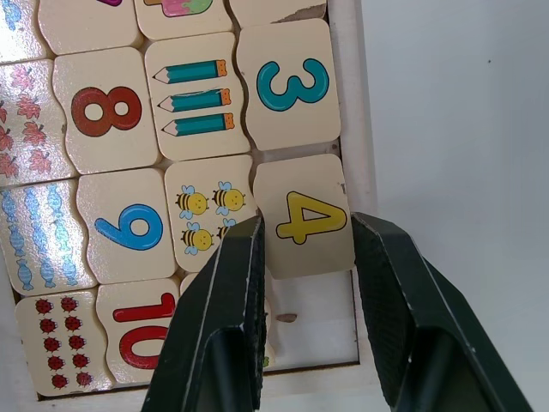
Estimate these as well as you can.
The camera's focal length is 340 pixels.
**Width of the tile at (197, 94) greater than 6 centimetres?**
no

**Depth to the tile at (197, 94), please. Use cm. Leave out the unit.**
10.0

